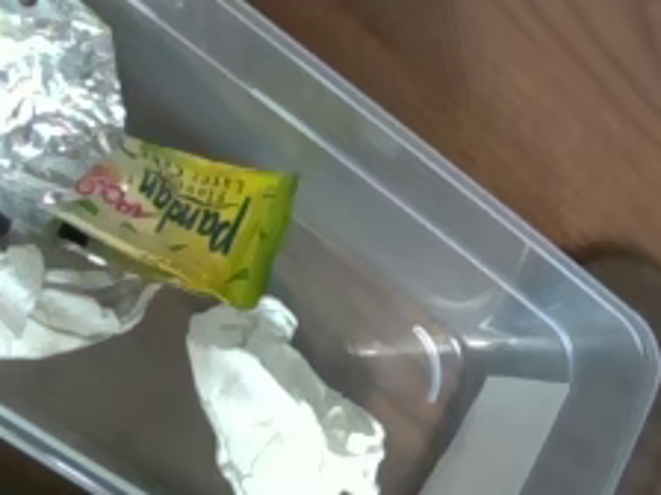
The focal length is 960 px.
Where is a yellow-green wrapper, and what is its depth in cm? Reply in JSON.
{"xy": [190, 213], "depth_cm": 32.2}
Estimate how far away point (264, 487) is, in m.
0.34
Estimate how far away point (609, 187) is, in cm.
43.0
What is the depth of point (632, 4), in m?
0.45
